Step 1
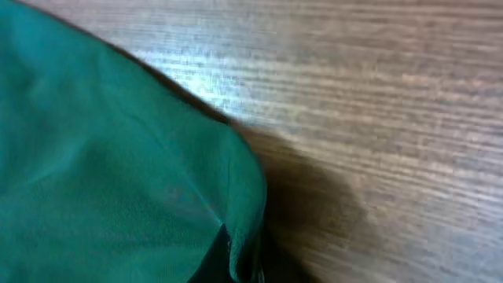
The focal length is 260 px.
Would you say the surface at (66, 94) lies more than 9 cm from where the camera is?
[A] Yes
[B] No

A

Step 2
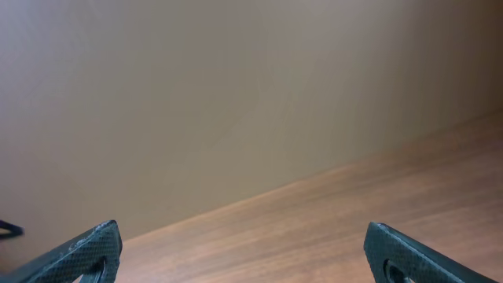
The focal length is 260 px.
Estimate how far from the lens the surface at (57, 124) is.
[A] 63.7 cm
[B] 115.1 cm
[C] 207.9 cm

A

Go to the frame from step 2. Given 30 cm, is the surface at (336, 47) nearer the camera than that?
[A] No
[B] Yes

A

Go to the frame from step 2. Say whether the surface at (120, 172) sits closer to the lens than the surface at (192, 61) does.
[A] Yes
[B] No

B

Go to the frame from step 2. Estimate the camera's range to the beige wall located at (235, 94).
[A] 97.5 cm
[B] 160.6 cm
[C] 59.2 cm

C

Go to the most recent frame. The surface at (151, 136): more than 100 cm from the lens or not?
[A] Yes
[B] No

B

